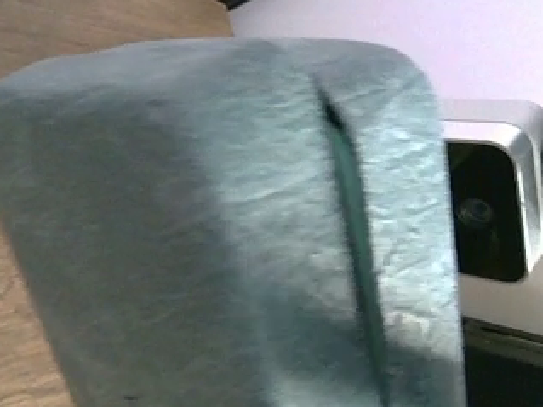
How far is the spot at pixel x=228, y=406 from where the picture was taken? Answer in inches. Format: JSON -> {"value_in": 3.2}
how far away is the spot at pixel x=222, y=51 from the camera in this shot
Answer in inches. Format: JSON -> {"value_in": 2.8}
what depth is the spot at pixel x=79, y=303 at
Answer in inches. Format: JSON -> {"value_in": 3.9}
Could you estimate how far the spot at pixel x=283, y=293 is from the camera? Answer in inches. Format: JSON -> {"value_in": 2.9}
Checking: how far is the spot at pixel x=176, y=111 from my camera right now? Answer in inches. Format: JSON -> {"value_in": 2.6}
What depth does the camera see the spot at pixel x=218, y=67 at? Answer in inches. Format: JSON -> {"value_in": 2.7}
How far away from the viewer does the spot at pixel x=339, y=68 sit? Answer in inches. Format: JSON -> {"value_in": 2.9}
